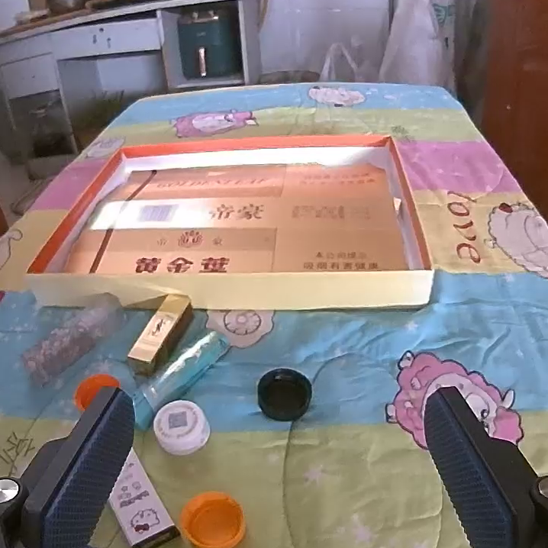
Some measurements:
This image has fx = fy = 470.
How about the black lid, does it exceed 4.1 centimetres across? (yes/no)
no
Of the black lid and the shallow cardboard tray, which is a longer way from the camera?
shallow cardboard tray
Could you estimate how far the gold box is from the camera (cm)? Leave out the unit.
29.2
Could you estimate how far the quilt-covered table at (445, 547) is from the camera (cm)? Leave out the unit.
18.4
Calculate the distance from the shallow cardboard tray at (231, 291) to the black lid at (285, 392). Use cm. Leave out the unit.
8.8
